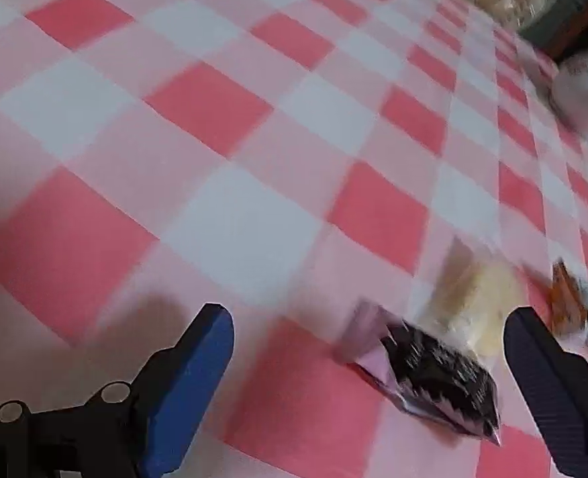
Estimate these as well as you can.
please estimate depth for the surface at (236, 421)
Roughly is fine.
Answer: Close to 14 centimetres.
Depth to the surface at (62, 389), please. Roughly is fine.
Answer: Estimated at 12 centimetres.
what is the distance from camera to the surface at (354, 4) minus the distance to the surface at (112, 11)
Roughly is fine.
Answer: 16 centimetres behind.
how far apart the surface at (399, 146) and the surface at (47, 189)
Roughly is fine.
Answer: Close to 22 centimetres.
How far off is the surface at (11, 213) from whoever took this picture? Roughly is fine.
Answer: The depth is 14 centimetres.
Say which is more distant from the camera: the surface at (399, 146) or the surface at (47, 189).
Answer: Probably the surface at (399, 146).
